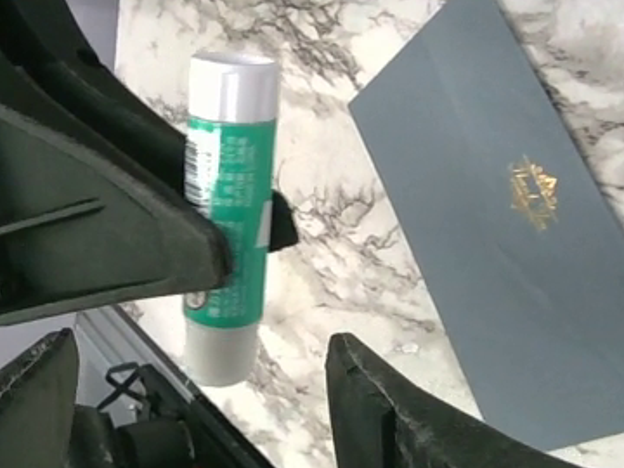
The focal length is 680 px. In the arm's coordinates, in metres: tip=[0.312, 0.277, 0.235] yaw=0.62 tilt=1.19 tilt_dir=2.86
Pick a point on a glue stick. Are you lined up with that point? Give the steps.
Glue stick: pixel (234, 89)
Where the gripper would land, going straight down: (238, 343)
Offset right in the picture ≈ 0.014 m
Offset up in the picture ≈ 0.054 m
Picture right, in the arm's axes = (cos(yaw), sin(yaw)) = (cos(0.62), sin(0.62)) = (0.814, 0.581)
Picture up, in the arm's axes = (-sin(yaw), cos(yaw)) = (-0.581, 0.814)
Move = offset right × picture right + offset up × picture up = 0.014 × (0.814, 0.581) + 0.054 × (-0.581, 0.814) = (-0.020, 0.052) m
New position = tip + move = (0.312, 0.277) + (-0.020, 0.052) = (0.292, 0.329) m
Length of the move = √((-0.020)² + 0.052²) = 0.056 m
Lined up (within 0.02 m)? 0.056 ≥ 0.02, so no
